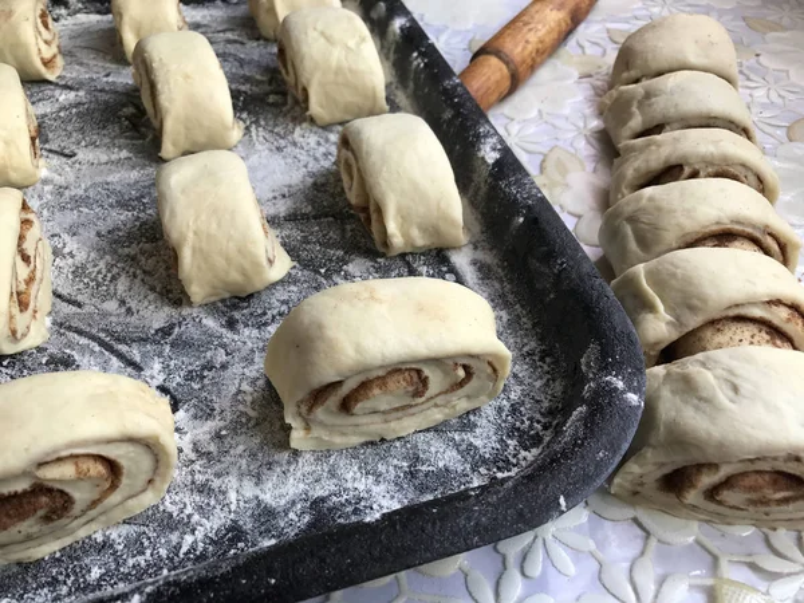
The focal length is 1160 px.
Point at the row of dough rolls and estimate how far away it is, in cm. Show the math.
Position in the image: (705, 284)
Edge pixels: (669, 19), (733, 521)
Size in the image = √((733 − 669)² + (521 − 19)²) = 506 px
Actual size ≈ 17.6 cm
Depth = focal length × actual size ÷ size in the image = 1160 × 17.6 ÷ 506 = 40.3 cm
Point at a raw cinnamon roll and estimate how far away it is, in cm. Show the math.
Position in the image: (383, 361)
Edge pixels: (274, 382), (496, 337)
Size in the image = √((496 − 274)² + (382 − 337)²) = 227 px
Actual size ≈ 7.2 cm
Depth = focal length × actual size ÷ size in the image = 1160 × 7.2 ÷ 227 = 36.8 cm
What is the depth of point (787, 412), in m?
0.36
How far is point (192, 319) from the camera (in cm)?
40.6
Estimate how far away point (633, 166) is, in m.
0.47
